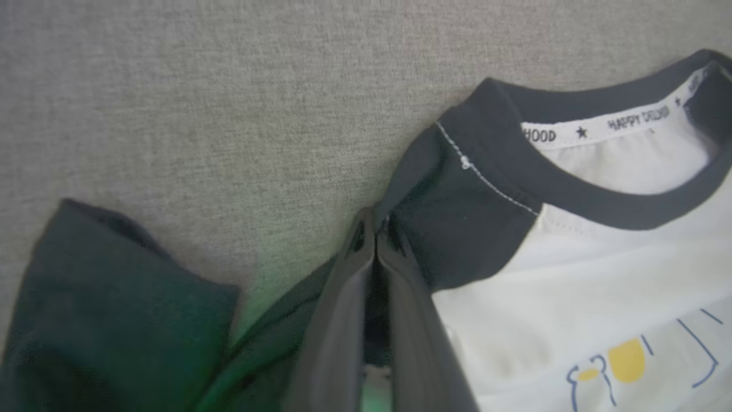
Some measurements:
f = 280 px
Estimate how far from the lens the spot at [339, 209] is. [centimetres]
That's 10.2 centimetres.
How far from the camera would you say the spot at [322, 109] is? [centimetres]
It's roughly 10.2 centimetres from the lens.
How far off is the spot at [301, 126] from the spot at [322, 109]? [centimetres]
approx 1.0 centimetres
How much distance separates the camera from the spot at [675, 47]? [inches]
5.3 inches, roughly.
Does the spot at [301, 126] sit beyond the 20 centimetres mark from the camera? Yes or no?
no
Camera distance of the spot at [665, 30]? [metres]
0.132 metres or so.
